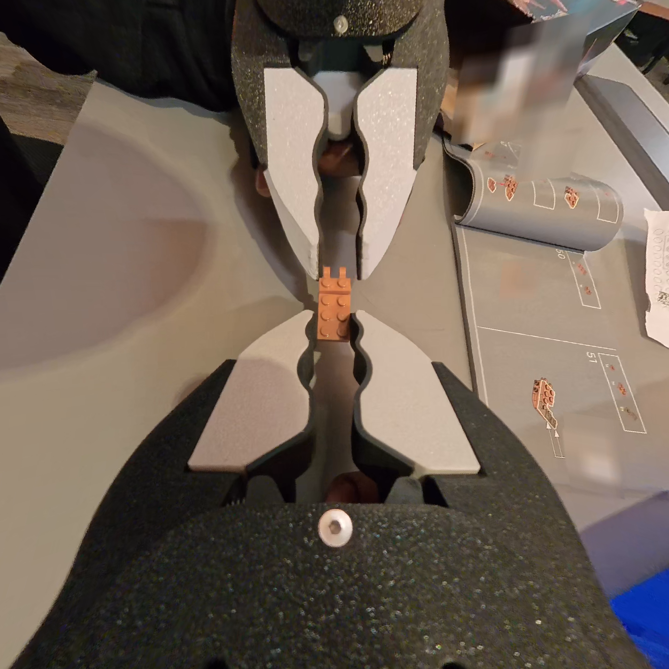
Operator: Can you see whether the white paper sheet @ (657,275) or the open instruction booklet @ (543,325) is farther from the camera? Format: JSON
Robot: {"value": "white paper sheet"}
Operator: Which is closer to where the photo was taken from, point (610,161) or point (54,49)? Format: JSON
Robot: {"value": "point (54,49)"}
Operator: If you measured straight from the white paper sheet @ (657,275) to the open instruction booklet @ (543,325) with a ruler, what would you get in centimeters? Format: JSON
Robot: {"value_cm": 14.3}
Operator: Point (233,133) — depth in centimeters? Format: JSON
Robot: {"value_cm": 23.3}
